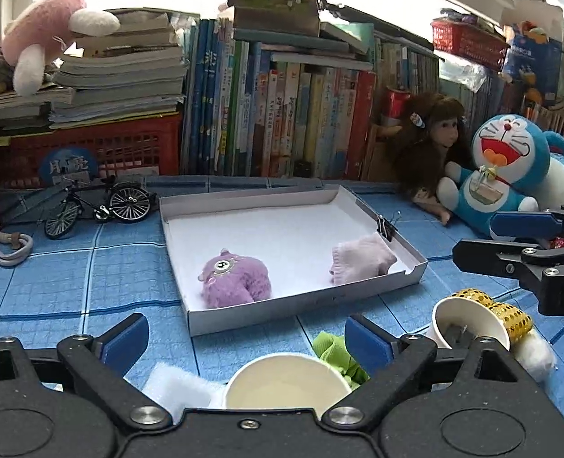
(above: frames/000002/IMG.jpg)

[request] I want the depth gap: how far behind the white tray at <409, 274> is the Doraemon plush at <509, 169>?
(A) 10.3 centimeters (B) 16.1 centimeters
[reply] A
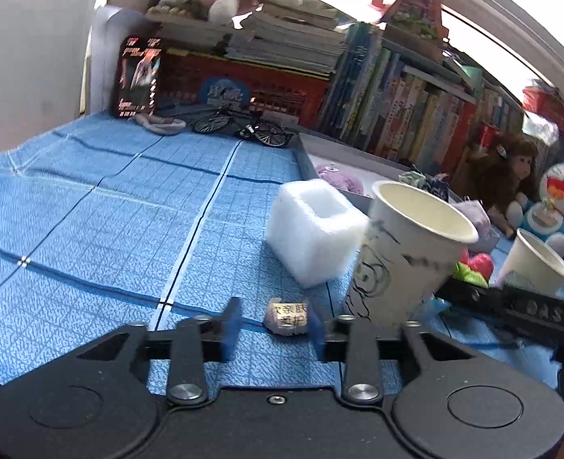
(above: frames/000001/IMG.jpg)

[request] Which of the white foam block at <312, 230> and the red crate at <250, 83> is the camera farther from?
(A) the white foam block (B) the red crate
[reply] B
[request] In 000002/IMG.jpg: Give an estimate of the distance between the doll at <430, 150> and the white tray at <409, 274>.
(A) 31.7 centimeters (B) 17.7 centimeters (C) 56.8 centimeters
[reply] A
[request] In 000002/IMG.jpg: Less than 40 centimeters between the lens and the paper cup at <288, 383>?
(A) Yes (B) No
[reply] A
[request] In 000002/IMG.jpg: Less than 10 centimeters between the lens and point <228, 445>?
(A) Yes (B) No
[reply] A
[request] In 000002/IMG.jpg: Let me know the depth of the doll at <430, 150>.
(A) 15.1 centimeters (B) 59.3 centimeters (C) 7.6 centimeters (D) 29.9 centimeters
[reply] B
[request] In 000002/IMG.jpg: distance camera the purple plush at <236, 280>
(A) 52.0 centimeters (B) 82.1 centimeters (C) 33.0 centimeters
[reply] C
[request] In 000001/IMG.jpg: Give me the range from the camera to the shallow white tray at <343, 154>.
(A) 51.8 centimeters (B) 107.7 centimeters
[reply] A
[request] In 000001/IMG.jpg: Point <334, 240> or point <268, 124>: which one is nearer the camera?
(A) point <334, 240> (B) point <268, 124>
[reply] A
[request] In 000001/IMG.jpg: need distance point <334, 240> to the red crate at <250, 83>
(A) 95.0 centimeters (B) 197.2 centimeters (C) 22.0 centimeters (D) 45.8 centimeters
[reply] D
